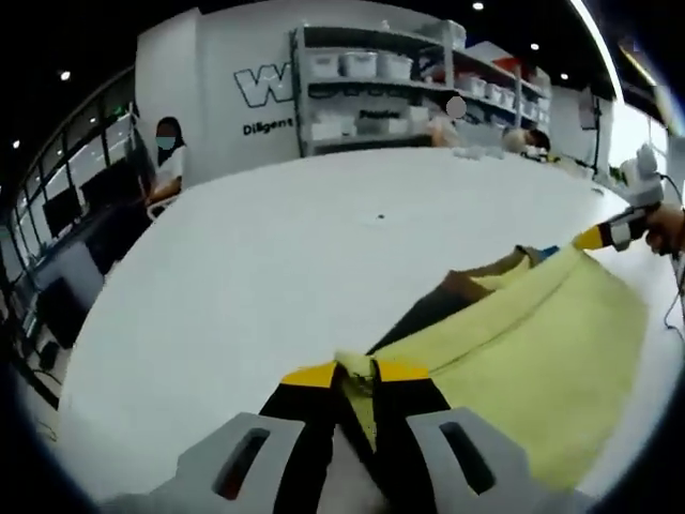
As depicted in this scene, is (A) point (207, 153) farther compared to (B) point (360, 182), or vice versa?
(A) point (207, 153)

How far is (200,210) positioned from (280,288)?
0.373 metres

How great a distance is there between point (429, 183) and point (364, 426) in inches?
17.73

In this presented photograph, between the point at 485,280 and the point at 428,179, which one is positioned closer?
the point at 485,280

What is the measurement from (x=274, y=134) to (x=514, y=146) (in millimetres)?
2366

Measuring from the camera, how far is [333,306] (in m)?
0.183

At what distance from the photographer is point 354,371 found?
0.346ft

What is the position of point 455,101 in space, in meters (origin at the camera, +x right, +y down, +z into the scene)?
(0.978, -1.403, 1.531)

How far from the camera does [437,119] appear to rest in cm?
159.3

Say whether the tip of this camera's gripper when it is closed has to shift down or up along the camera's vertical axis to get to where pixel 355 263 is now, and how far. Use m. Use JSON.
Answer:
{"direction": "up", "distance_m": 0.043}

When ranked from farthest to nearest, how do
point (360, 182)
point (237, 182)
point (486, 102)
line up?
point (486, 102)
point (237, 182)
point (360, 182)

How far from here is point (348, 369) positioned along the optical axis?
0.351 feet

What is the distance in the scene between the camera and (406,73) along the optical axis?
5.078 feet

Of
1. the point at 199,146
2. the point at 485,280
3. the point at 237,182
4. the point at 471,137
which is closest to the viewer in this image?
the point at 485,280

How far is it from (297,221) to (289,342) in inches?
8.09

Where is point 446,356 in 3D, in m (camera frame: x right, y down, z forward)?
(0.057, 0.057, 0.112)

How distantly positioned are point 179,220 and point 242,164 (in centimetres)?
199.8

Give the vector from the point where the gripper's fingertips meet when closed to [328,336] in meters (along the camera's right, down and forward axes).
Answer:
(-0.011, 0.008, 0.034)

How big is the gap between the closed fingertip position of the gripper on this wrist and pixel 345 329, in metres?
0.039

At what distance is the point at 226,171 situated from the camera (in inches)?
79.14

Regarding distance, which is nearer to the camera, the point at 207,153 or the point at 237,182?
the point at 237,182

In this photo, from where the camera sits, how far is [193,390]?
4.52 inches

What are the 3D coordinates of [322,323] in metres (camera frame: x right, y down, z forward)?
(-0.019, 0.052, 0.168)

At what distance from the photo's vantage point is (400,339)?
13.2 centimetres

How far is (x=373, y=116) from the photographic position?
7.394 ft

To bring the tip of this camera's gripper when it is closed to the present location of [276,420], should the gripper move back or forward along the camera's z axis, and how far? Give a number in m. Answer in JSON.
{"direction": "back", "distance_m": 0.068}

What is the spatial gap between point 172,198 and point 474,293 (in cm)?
175.7
